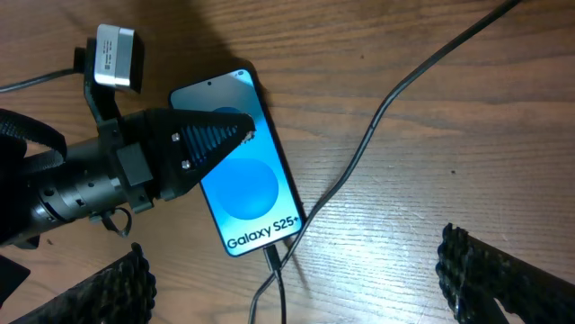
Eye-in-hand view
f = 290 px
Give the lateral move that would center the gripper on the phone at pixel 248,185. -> 34 mm left to line up with the phone at pixel 248,185.
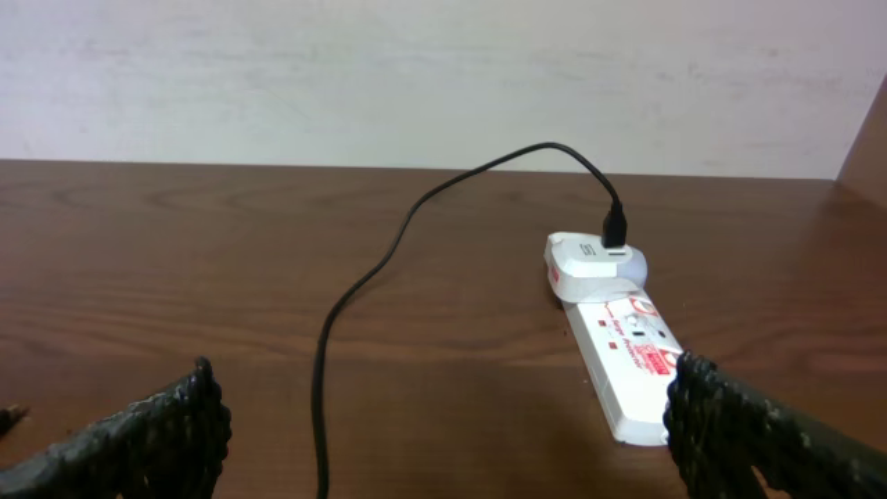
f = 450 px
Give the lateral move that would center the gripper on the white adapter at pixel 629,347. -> 127 mm right to line up with the white adapter at pixel 629,347.
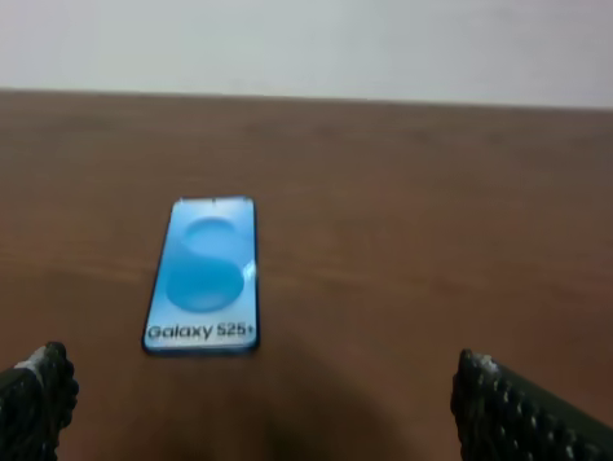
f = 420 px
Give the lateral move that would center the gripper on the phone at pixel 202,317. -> 43 mm left to line up with the phone at pixel 202,317.
